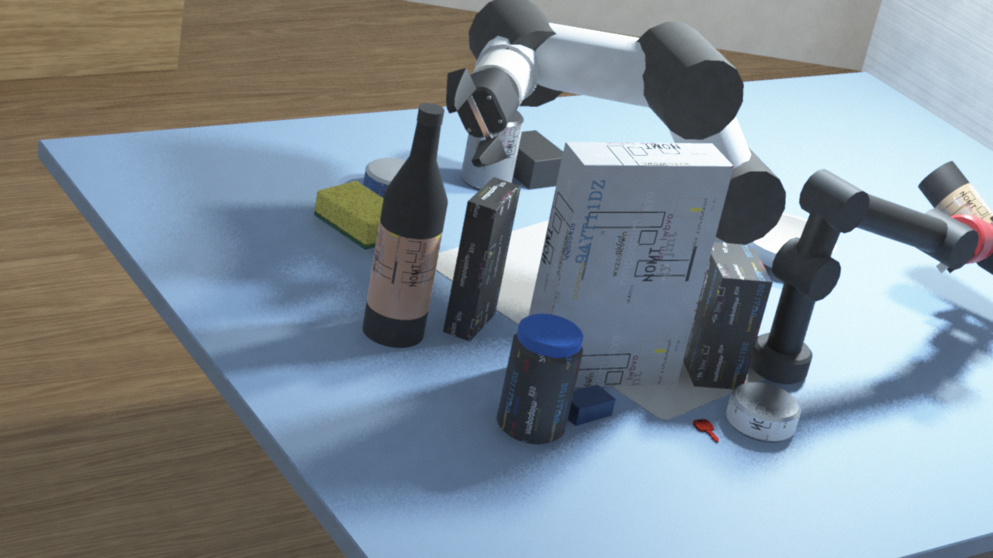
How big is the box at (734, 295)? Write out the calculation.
Actual size ~ 18.0 cm
Opposite edges: (711, 386), (747, 245)
Size in pixels = sqrt((747 - 711)**2 + (386 - 245)**2) = 146 px
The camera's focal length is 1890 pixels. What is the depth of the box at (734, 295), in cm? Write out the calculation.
Depth = focal length * actual size / size in pixels = 1890 * 18.0 / 146 = 233.0 cm
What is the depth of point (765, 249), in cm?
260.4
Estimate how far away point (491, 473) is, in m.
2.09
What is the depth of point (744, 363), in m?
2.32
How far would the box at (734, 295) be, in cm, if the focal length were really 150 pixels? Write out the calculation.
Depth = focal length * actual size / size in pixels = 150 * 18.0 / 146 = 18.5 cm
